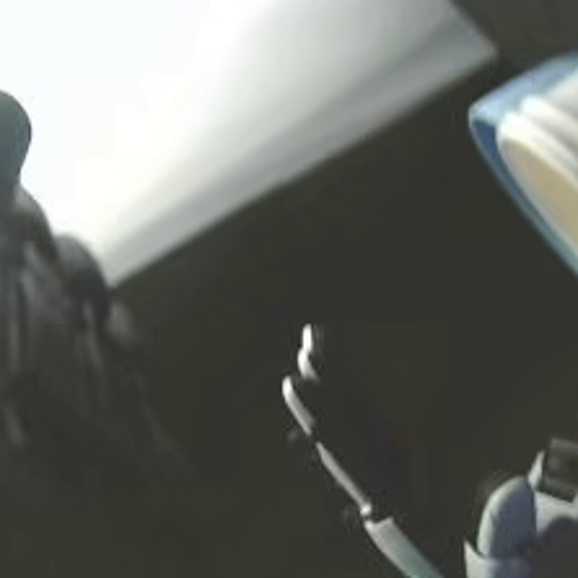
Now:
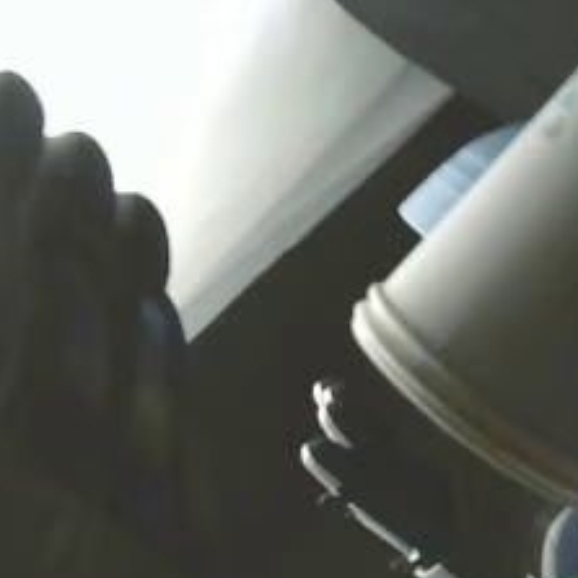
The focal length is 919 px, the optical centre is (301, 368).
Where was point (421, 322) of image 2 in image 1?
out of view
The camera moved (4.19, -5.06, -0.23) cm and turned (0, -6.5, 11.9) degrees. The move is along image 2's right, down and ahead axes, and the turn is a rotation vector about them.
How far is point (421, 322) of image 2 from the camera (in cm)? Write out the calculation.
Match in image 1: out of view, so can't triangulate
Estimated depth ≈ 15.8 cm
